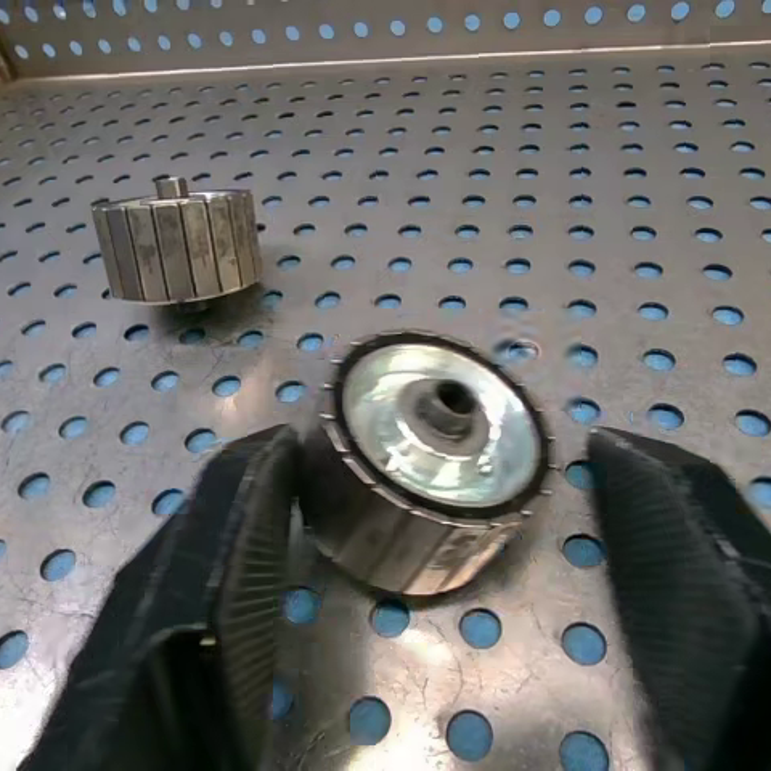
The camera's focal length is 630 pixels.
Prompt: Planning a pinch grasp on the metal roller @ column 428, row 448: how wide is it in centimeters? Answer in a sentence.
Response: The metal roller @ column 428, row 448 has a width of 3.4 cm.

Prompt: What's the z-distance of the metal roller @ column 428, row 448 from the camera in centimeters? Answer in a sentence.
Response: From where the picture was taken, the metal roller @ column 428, row 448 is about 9.4 cm away.

